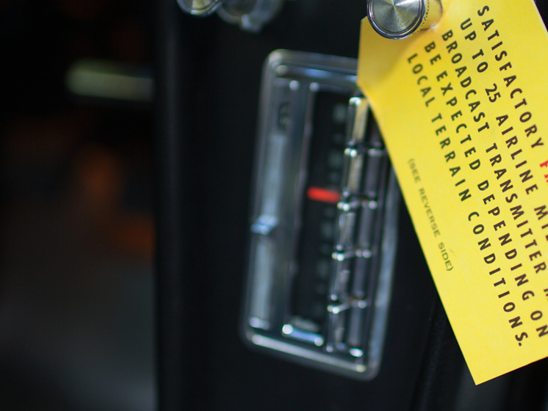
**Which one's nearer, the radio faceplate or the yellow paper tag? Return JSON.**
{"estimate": "yellow paper tag"}

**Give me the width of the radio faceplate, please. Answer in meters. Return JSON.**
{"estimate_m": 0.051}

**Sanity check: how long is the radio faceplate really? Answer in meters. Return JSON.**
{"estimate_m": 0.114}

